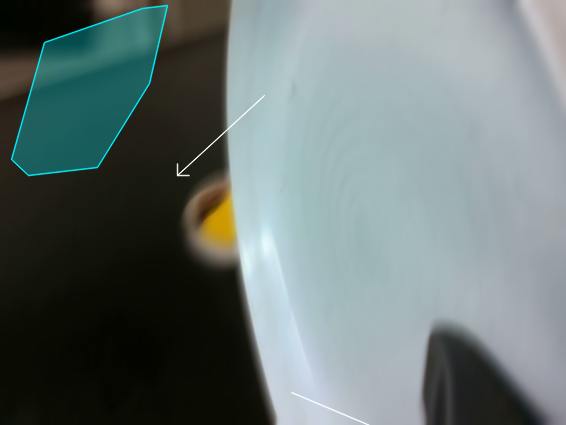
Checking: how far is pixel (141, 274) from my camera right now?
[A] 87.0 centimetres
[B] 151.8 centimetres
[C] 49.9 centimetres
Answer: [C]
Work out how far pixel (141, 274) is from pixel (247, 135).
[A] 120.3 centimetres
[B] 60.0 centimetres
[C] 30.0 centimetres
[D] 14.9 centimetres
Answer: [C]
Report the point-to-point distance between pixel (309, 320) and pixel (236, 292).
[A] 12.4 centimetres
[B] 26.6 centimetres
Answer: [B]
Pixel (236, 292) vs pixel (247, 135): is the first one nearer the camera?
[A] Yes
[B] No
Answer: [B]
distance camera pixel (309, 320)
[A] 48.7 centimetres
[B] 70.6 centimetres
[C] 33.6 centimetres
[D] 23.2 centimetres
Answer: [D]
